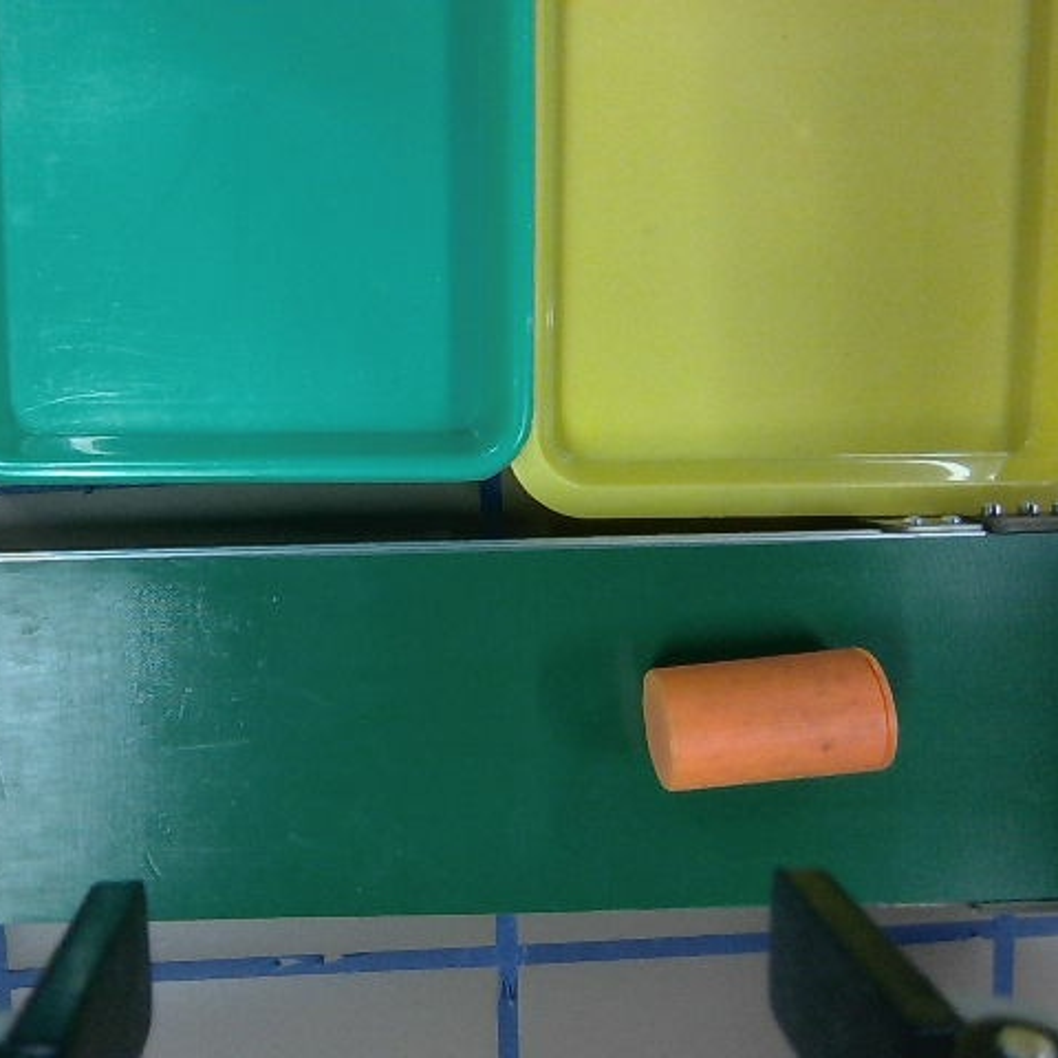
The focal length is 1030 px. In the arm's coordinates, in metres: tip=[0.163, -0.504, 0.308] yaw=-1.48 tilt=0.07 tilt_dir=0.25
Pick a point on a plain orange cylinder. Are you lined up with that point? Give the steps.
Plain orange cylinder: at (792, 715)
Spot straight below the gripper: (416, 648)
Error right in the picture ≈ 0.139 m
Error up in the picture ≈ -0.025 m
Picture right, in the arm's axes = (cos(yaw), sin(yaw)) = (cos(-1.48), sin(-1.48)) = (0.091, -0.996)
Picture up, in the arm's axes = (-sin(yaw), cos(yaw)) = (0.996, 0.091)
Move = error right * picture right + error up * picture up = 0.139 * (0.091, -0.996) + (-0.025) * (0.996, 0.091) = (-0.012, -0.141) m
Goal = tip + move = (0.163, -0.504) + (-0.012, -0.141) = (0.151, -0.645) m
Length of the move = sqrt((-0.012)^2 + (-0.141)^2) = 0.142 m
Lined up (within 0.02 m)? 0.142 >= 0.02, so no
